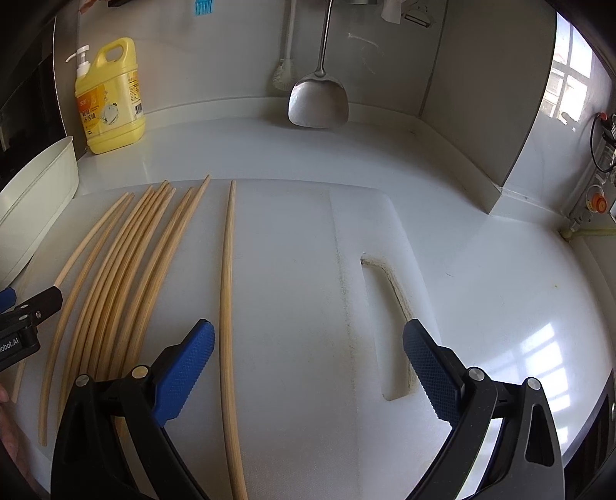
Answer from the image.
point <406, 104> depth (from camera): 372 mm
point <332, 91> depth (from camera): 294 mm
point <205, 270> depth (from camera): 141 mm
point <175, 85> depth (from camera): 300 mm
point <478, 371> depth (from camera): 64 mm
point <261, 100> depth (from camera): 351 mm
